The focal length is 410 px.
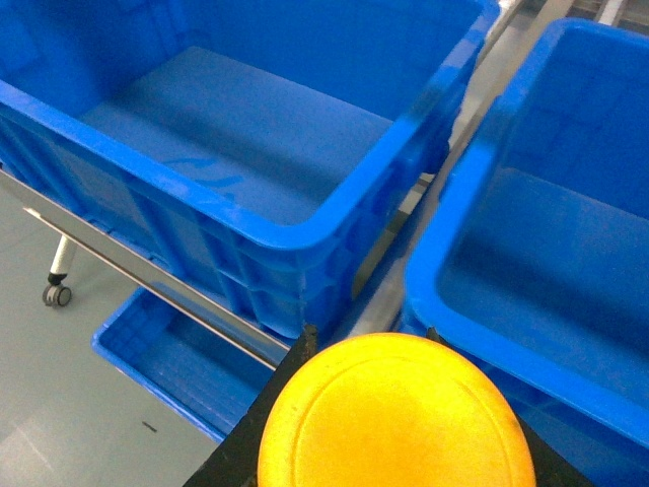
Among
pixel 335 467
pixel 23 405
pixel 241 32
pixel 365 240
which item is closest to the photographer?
pixel 335 467

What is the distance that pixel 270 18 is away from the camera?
19.18 inches

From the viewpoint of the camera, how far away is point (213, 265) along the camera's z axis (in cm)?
28.3

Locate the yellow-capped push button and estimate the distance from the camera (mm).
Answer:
(397, 416), 66 mm

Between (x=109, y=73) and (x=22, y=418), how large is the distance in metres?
0.961

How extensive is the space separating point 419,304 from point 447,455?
13.2cm

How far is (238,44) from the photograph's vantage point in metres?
0.541

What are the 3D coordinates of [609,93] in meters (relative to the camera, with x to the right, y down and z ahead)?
(0.248, -0.143, 0.353)

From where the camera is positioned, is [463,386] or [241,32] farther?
[241,32]

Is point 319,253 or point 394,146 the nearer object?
point 319,253

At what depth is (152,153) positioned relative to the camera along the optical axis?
0.465 metres

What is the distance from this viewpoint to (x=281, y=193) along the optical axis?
437 millimetres

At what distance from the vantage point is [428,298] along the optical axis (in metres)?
0.195

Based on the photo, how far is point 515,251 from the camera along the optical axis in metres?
0.405

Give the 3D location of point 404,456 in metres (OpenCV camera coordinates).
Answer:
(0.011, 0.032, 0.063)

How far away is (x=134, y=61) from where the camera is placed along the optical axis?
1.693ft

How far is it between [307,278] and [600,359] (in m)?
0.283

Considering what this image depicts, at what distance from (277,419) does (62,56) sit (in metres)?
0.533
